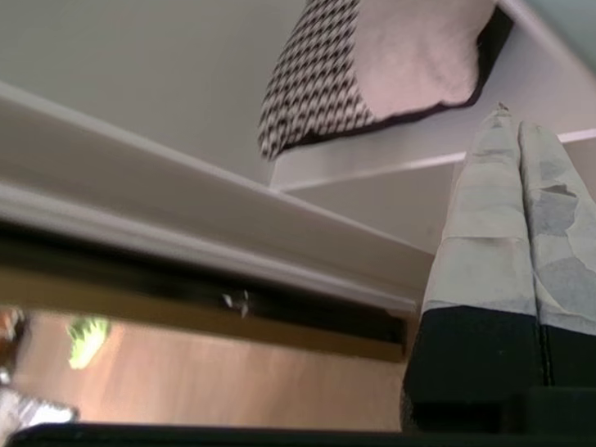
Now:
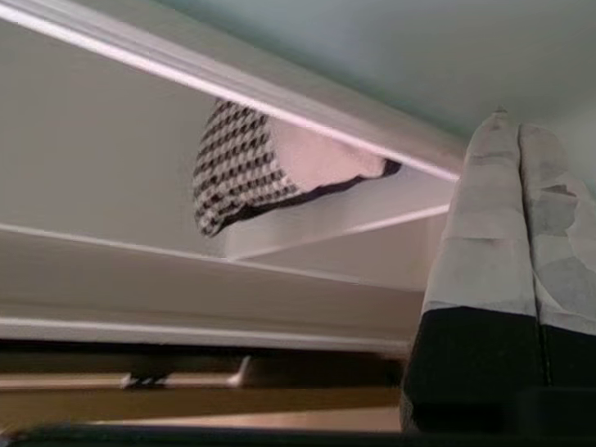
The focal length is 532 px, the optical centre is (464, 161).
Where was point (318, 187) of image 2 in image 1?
[391, 115]
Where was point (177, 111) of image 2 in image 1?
[243, 44]
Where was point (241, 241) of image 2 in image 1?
[289, 171]
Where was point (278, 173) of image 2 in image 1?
[356, 96]
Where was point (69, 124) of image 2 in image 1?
[150, 38]
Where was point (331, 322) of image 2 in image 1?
[354, 268]
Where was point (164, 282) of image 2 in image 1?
[212, 201]
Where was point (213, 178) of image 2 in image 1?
[285, 99]
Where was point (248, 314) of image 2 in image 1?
[282, 245]
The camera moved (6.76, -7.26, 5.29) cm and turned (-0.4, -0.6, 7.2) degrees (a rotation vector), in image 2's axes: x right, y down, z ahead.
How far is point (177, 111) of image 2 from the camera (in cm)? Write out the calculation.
Match in image 1: (243, 44)
Lens distortion: small
Without the rotation = (243, 44) rotated by (0.4, 0.6, -7.2) degrees = (236, 69)
Disparity in x = 236 − 177 = 59 px
Pixels from centre = 236 − 464 = -228 px
Depth = (focal length × move right − pixels from centre × move ahead) / disparity = (532 × 6.76 − (-228) × 5.29) / 59 = (3596.32 − (-1206.12)) / 59 = 4802.44 / 59 = 81.4 cm
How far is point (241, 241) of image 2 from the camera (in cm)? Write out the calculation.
Match in image 1: (289, 171)
Lens distortion: small
Without the rotation = (289, 171) rotated by (0.4, 0.6, -7.2) degrees = (298, 189)
Disparity in x = 298 − 241 = 57 px
Pixels from centre = 298 − 464 = -166 px
Depth = (focal length × move right − pixels from centre × move ahead) / disparity = (532 × 6.76 − (-166) × 5.29) / 57 = (3596.32 − (-878.14)) / 57 = 4474.46 / 57 = 78.5 cm
